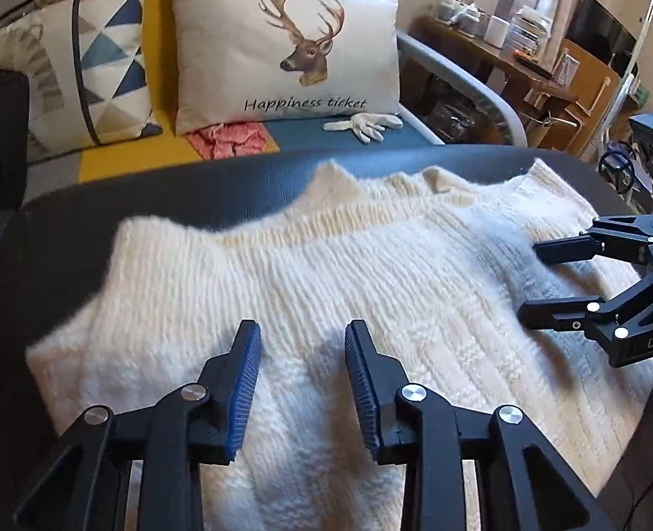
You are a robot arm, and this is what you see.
The spot at (163, 161) is how far from the camera? Roughly is fine. -> about 50 centimeters
Can you tell if the spot at (170, 41) is closer to the camera than the spot at (464, 105)? -> yes
Which lies at the greater depth: the spot at (515, 58) or the spot at (289, 493)? -> the spot at (515, 58)
Tell me the distance between the camera and the spot at (425, 18). Roughly is fine. -> about 99 centimeters
